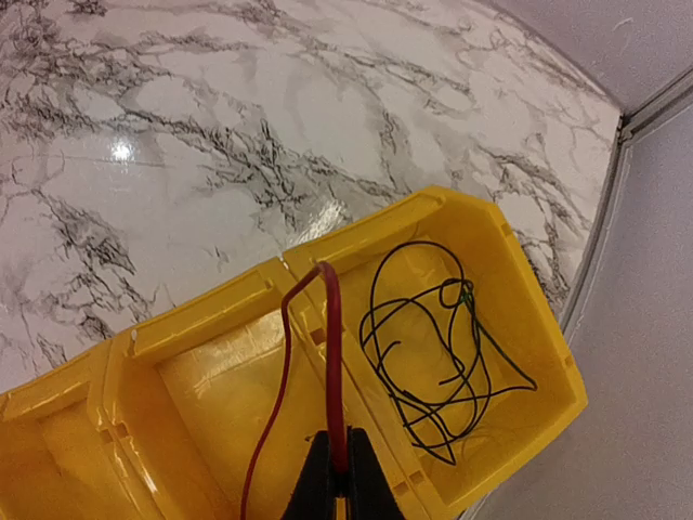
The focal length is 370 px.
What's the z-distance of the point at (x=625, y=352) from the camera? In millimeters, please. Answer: Approximately 237mm.
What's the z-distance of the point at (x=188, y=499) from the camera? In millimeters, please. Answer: Approximately 161mm.
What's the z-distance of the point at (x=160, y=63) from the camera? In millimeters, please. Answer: Approximately 290mm.
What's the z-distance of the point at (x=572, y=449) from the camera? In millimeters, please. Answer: Approximately 221mm.
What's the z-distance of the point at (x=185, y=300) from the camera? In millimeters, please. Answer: Approximately 245mm.
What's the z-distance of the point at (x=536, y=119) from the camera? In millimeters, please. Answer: Approximately 329mm.
